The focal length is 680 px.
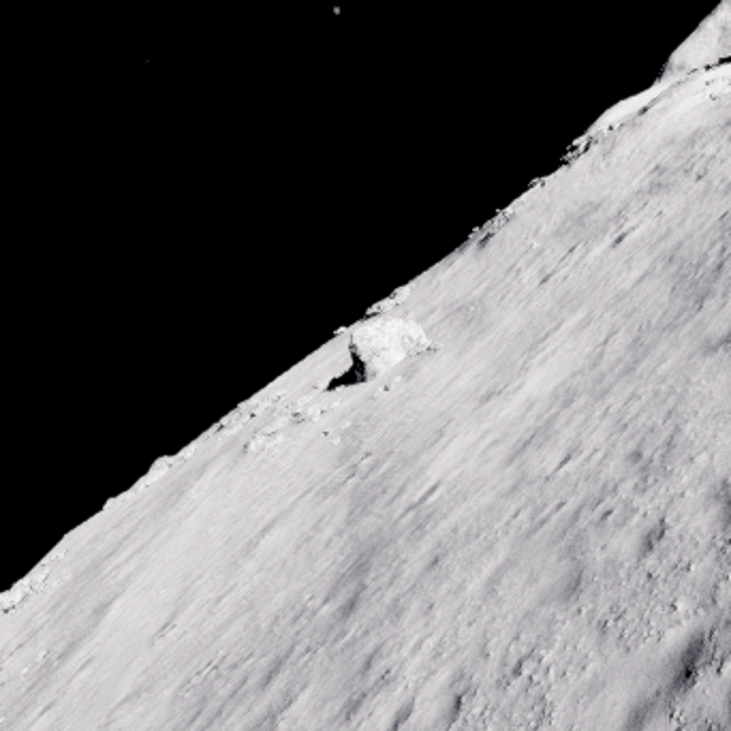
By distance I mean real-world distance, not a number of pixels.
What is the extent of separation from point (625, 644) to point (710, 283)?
10139 millimetres

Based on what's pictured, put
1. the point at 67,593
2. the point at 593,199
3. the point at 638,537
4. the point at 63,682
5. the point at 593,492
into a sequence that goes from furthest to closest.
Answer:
the point at 593,199, the point at 67,593, the point at 63,682, the point at 593,492, the point at 638,537

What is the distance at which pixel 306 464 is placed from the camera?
24721mm

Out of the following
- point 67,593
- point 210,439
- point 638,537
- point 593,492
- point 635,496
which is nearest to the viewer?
point 638,537

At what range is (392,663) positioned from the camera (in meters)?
10.5

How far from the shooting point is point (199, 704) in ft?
46.9

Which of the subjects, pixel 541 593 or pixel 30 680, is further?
pixel 30 680

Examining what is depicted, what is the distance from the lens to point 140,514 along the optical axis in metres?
33.4

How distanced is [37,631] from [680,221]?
28.4 metres

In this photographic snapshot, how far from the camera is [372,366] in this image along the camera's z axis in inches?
1157

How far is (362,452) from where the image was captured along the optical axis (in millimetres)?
22177

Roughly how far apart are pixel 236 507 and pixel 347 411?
5864mm

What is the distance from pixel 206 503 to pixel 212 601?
929 centimetres

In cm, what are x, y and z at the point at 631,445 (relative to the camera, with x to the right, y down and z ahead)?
(427, 134, 1115)

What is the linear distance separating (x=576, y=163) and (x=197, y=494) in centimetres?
2741

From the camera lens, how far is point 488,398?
18.9 meters

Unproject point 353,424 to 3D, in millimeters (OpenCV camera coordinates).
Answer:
(-481, 2293, 25520)

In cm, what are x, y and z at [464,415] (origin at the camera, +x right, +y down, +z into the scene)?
(272, 146, 1900)

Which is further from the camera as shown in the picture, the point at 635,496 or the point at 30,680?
the point at 30,680

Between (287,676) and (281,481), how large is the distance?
1241 centimetres

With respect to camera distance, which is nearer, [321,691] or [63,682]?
[321,691]

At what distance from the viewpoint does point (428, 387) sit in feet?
78.0

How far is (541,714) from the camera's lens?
23.8 feet
